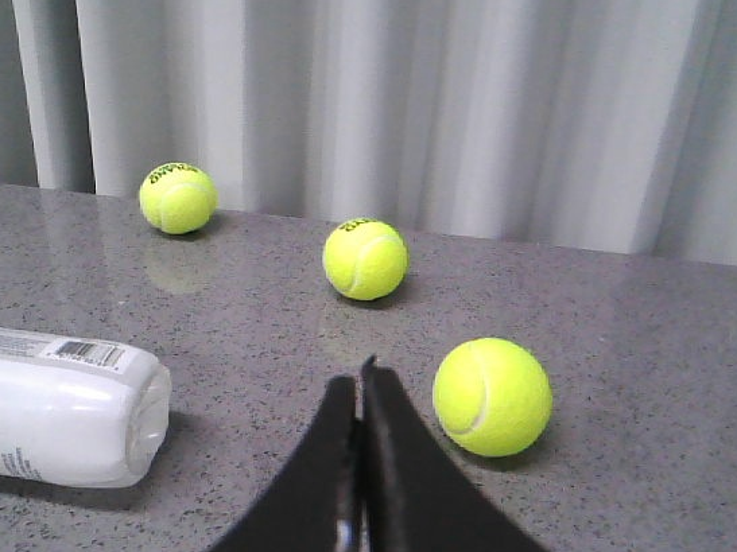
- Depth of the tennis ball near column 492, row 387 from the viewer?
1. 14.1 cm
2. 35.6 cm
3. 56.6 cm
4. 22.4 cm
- 2
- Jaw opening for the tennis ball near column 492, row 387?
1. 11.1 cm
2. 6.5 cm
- 2
